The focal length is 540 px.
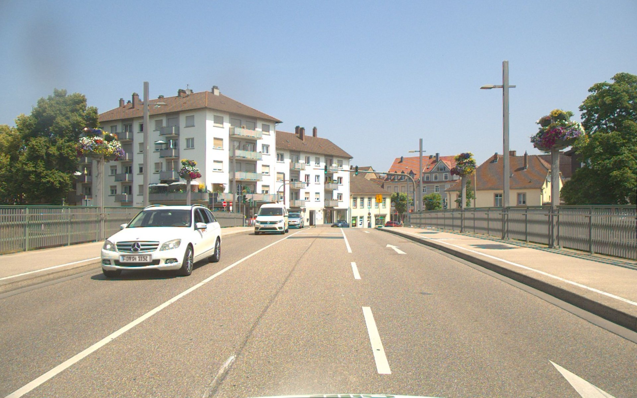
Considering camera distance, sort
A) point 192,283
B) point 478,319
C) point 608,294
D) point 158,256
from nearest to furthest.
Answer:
1. point 478,319
2. point 608,294
3. point 192,283
4. point 158,256

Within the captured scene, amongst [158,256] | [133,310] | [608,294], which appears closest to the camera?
[133,310]

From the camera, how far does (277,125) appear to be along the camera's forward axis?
7987 centimetres

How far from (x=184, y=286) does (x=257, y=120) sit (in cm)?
6867

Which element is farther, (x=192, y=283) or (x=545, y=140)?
(x=545, y=140)

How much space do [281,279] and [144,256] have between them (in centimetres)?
299

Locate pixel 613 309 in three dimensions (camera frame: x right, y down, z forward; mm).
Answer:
(3931, 1467, 7265)

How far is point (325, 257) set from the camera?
15.0m

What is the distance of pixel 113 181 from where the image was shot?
79355mm

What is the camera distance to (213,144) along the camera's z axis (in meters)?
70.3

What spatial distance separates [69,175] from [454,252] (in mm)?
67867

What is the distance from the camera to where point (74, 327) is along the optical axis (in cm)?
657

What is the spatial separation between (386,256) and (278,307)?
8383 millimetres

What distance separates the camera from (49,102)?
247 ft

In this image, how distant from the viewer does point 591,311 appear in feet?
25.2

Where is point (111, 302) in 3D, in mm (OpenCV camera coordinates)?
(-3214, 1549, 8116)

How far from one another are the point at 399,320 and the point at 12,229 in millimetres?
12524

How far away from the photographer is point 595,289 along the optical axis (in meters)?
8.64

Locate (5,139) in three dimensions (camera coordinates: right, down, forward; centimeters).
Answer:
(-4398, -747, 7404)

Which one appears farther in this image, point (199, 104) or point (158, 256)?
point (199, 104)

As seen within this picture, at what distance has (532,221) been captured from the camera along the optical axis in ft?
62.9

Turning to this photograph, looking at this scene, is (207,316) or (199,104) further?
(199,104)

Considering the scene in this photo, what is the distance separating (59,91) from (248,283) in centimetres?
7641
